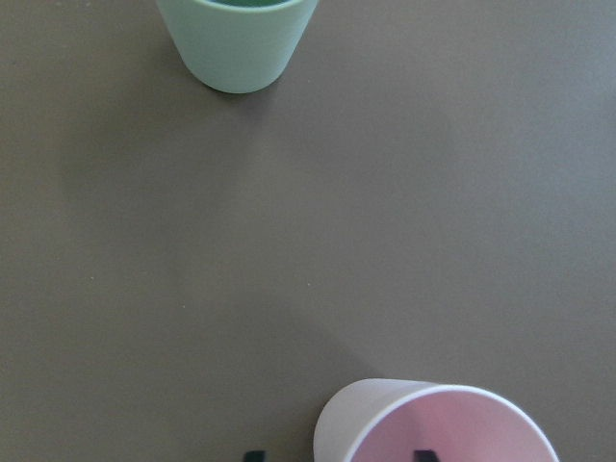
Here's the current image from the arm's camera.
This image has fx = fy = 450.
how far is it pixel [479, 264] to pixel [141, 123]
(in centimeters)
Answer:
18.8
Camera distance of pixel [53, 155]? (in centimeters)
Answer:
20.9
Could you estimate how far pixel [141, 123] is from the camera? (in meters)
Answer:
0.219
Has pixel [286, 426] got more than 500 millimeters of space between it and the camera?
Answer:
No
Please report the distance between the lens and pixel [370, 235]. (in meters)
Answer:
0.231
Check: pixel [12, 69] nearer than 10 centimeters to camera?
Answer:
No
